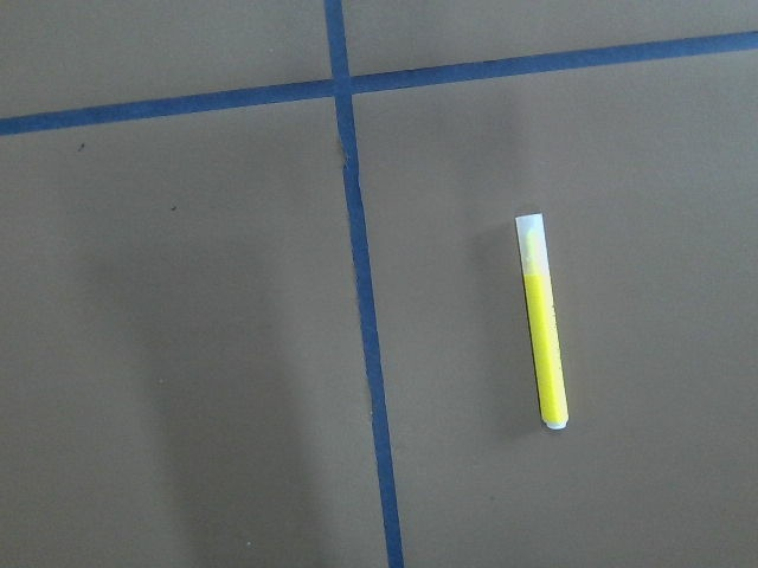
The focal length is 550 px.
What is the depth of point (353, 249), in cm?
33.5
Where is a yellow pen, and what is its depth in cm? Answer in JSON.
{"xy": [543, 322], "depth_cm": 33.5}
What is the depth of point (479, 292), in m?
0.339
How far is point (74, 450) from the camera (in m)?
0.346
